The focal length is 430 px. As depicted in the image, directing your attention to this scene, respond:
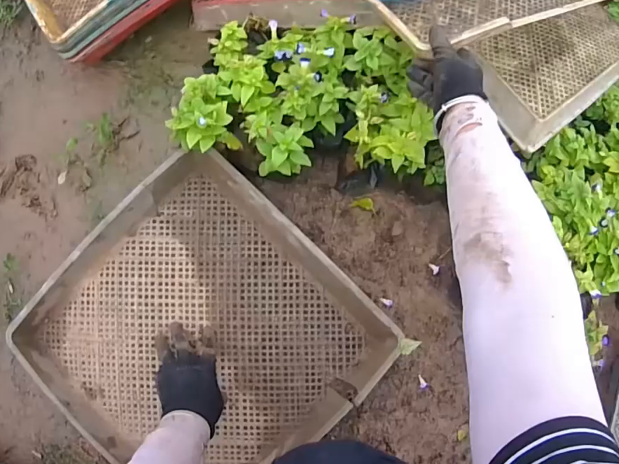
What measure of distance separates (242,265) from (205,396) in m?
0.205

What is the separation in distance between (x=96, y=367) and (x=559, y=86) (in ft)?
2.721

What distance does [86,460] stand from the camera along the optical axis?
1.771 feet

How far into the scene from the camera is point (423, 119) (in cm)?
53.2

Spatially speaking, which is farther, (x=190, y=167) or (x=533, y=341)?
(x=190, y=167)

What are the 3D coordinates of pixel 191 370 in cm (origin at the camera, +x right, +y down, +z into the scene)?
(-15.2, 17.8, 52.3)

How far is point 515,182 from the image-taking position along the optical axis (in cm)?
33.4

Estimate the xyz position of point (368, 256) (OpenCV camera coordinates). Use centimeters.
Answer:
(8.9, 3.7, 65.2)

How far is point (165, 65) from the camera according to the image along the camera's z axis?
2.240ft

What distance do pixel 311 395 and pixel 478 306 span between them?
379mm

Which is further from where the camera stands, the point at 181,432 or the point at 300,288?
the point at 300,288

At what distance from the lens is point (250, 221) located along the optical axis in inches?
25.13

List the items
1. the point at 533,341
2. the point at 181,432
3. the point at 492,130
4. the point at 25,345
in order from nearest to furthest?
the point at 533,341, the point at 492,130, the point at 181,432, the point at 25,345

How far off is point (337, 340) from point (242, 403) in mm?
172

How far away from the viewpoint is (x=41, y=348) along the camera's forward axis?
0.551 meters

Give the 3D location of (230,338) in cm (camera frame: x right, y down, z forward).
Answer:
(-11.7, 15.6, 61.7)

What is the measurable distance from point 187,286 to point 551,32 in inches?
28.57

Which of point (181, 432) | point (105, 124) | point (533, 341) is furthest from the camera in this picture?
point (105, 124)

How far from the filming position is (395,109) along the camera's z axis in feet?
1.837

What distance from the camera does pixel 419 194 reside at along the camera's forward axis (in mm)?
647

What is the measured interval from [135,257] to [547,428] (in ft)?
1.875

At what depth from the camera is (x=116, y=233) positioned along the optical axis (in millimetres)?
589

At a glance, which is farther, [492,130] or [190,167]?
[190,167]
